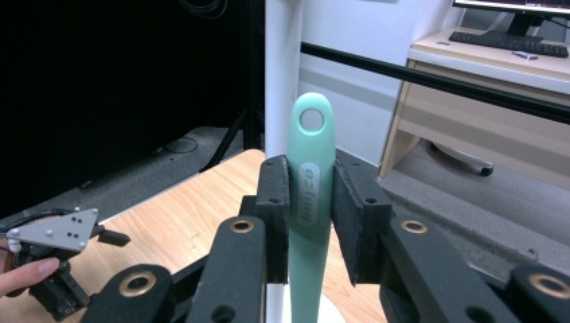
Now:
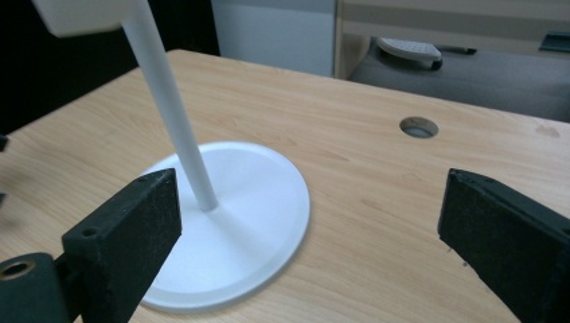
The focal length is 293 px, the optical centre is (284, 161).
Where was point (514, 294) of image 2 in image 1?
on the gripper
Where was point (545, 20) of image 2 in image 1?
out of view
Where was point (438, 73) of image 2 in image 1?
[487, 180]
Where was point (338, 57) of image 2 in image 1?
[389, 148]
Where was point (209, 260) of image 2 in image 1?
out of view
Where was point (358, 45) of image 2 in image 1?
[410, 136]
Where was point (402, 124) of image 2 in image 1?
hidden
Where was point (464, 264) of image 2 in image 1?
out of view
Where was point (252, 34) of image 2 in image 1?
hidden
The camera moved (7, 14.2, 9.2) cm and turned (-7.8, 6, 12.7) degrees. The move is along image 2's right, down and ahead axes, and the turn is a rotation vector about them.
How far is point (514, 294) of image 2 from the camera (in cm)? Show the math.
Same point in image 1: it moves with the camera, so can't triangulate
Depth ≈ 6.9 cm
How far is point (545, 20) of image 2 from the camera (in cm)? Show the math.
Same point in image 1: out of view, so can't triangulate
Depth ≈ 101.8 cm
